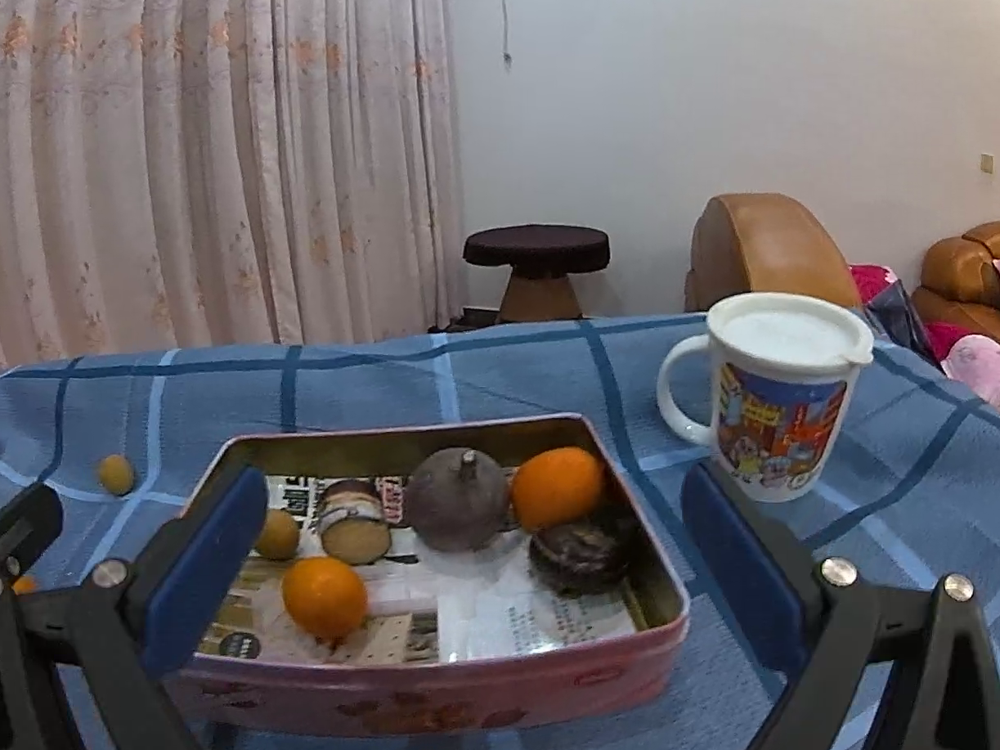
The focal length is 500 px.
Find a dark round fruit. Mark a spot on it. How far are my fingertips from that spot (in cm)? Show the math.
Where the fingertips would meet: pixel (473, 462), depth ≈ 12.9 cm
Dark round fruit: pixel (458, 499), depth ≈ 21.4 cm
Ahead = object depth - fingertip depth = 21.4 - 12.9 = 8.5 cm
Right of the fingertips ≈ -0.6 cm
Down from the fingertips ≈ 4.1 cm
Straight-line distance = sqrt(ahead^2 + right^2 + down^2) = sqrt(8.5^2 + (-0.6)^2 + 4.1^2) = 9.5 cm
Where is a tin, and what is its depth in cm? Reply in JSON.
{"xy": [437, 685], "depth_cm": 12.3}
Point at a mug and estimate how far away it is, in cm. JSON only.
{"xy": [781, 395], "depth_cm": 20.8}
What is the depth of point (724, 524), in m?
0.083
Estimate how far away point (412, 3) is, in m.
1.990
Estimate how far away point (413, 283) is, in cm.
228.9
